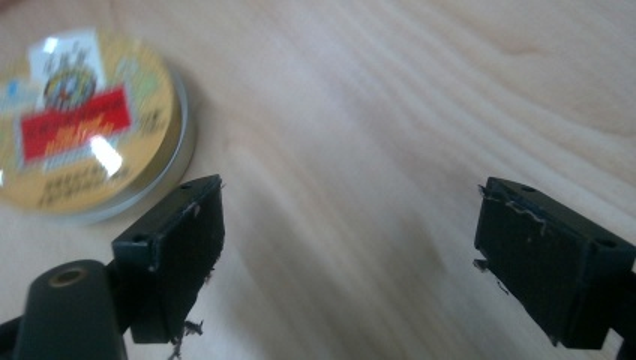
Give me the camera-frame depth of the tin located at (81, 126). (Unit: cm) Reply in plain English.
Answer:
From the viewpoint of this photo, the tin located at (81, 126) is 11.0 centimetres away.
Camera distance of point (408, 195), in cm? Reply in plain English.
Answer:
In camera coordinates, point (408, 195) has a depth of 12.5 centimetres.
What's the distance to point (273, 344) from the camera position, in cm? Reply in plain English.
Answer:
Seen from the camera, point (273, 344) lies at a depth of 11.1 centimetres.
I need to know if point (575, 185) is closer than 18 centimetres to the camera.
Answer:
Yes
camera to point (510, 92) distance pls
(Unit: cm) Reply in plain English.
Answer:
The estimated depth of point (510, 92) from the camera is 13.7 centimetres.
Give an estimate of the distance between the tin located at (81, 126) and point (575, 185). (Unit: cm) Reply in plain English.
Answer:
The real-world distance between the tin located at (81, 126) and point (575, 185) is approximately 18.1 centimetres.
